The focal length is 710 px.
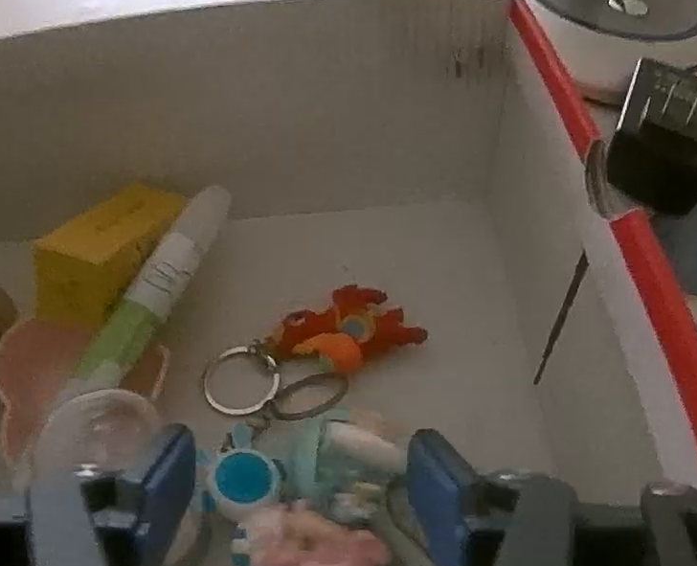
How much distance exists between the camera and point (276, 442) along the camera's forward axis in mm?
248

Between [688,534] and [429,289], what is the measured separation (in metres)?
0.213

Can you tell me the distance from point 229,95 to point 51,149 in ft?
0.259

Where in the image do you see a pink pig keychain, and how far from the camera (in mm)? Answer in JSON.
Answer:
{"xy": [320, 562], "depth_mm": 180}

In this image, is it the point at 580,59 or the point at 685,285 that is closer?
the point at 685,285

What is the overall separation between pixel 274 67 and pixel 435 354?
125 millimetres

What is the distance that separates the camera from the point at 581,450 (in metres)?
0.213

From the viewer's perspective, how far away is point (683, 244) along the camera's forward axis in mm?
308

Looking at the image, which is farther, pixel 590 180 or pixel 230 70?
pixel 230 70

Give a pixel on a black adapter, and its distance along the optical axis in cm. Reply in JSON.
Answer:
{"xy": [664, 150], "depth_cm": 29.6}

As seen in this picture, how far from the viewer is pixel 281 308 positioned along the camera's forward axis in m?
0.286

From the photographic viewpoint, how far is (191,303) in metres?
0.288

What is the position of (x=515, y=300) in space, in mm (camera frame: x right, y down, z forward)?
(67, 7, 281)

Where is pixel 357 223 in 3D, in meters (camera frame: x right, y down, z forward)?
(0.004, -0.026, 0.314)

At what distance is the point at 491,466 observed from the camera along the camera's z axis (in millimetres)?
243

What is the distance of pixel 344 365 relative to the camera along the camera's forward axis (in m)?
0.259

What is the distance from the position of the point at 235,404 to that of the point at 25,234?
0.446ft

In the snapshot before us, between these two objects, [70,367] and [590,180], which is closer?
[590,180]

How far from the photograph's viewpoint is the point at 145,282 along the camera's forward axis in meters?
0.242
